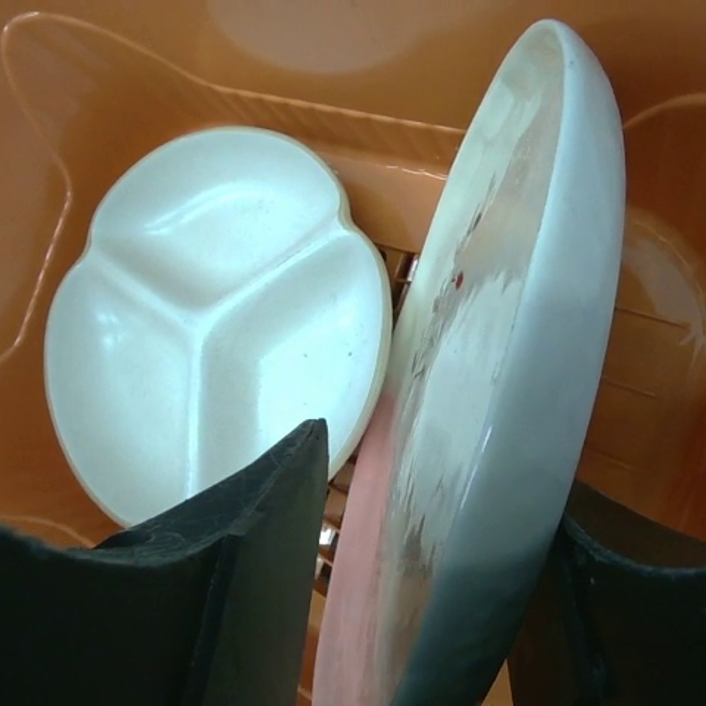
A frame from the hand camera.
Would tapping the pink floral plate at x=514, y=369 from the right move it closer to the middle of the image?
yes
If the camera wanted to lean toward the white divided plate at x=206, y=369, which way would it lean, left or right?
left
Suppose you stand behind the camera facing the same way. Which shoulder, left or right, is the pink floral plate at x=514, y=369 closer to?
right
